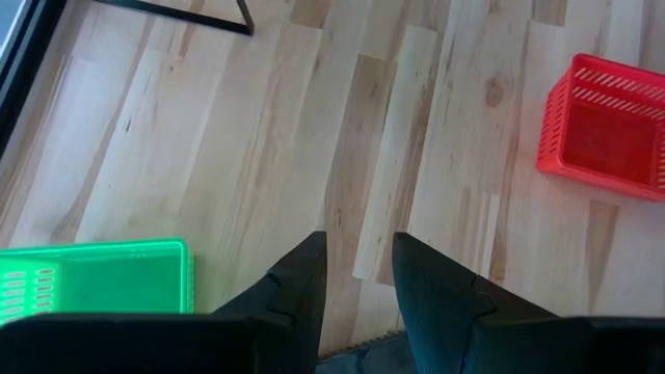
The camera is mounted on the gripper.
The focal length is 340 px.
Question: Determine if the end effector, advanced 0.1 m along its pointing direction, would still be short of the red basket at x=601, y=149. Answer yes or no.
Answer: Yes

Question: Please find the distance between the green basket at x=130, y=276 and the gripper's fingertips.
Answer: My estimate: 0.295 m.

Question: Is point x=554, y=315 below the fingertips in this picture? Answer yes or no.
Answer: Yes.

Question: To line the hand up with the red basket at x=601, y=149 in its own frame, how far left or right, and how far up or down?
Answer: It's 0.268 m to the right and 0.023 m down in the gripper's frame.

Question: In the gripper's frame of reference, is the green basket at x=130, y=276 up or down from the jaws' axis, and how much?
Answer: Go 0.129 m down.

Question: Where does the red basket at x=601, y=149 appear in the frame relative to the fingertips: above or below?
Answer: In the frame, the red basket at x=601, y=149 is above the fingertips.

